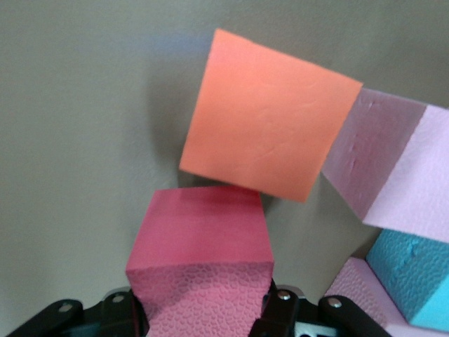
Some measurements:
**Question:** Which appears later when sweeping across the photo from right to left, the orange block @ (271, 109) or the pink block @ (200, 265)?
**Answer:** the pink block

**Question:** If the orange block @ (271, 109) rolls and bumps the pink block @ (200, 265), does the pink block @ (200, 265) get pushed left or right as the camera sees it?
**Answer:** left

